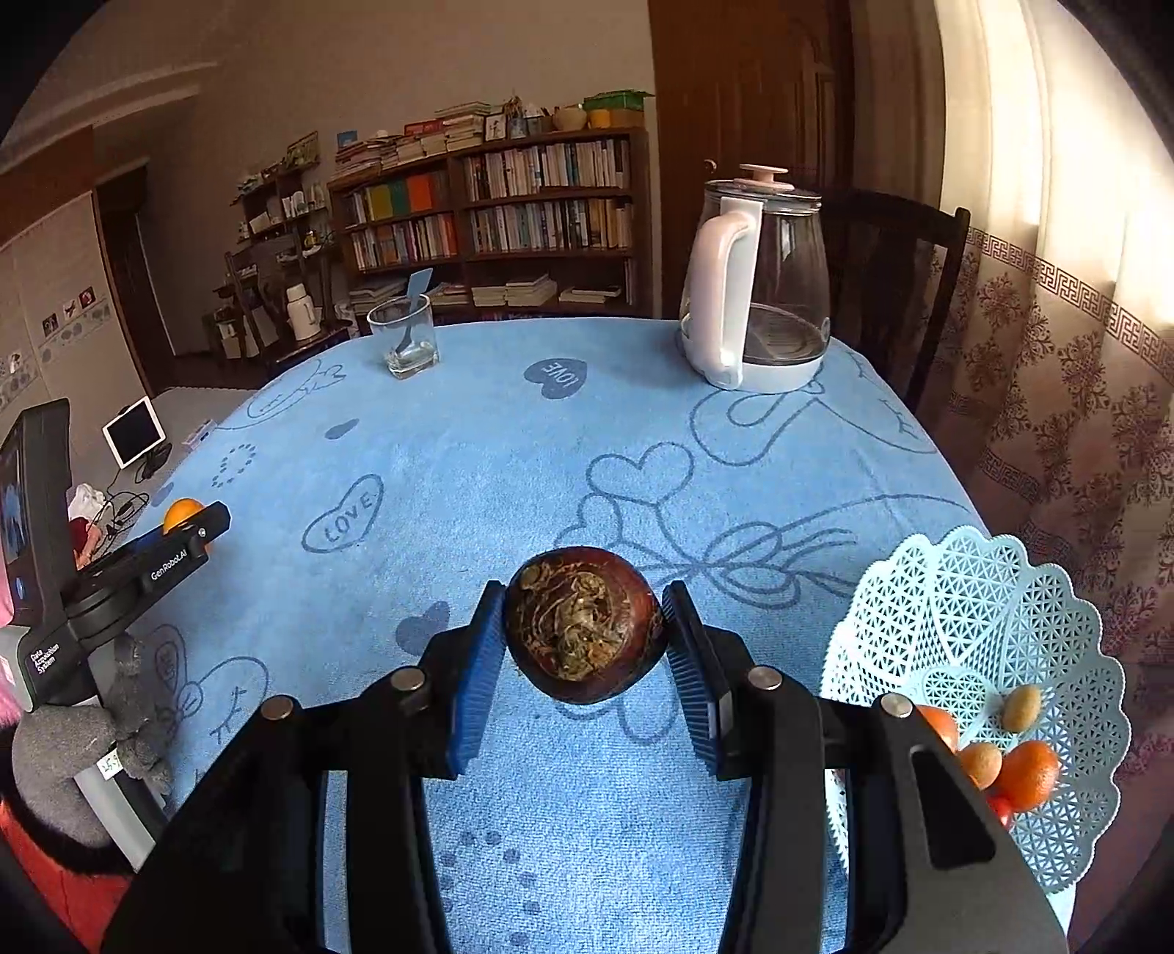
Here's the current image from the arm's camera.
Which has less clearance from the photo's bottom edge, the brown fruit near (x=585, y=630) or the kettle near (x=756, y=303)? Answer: the brown fruit
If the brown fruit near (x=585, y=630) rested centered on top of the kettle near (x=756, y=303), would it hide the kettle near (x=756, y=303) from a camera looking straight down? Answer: no
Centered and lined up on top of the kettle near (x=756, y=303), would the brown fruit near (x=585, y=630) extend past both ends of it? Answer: no
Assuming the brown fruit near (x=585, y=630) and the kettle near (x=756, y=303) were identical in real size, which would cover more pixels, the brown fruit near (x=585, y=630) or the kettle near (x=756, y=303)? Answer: the brown fruit
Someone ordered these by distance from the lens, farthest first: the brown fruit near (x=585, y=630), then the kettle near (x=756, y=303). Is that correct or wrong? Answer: wrong
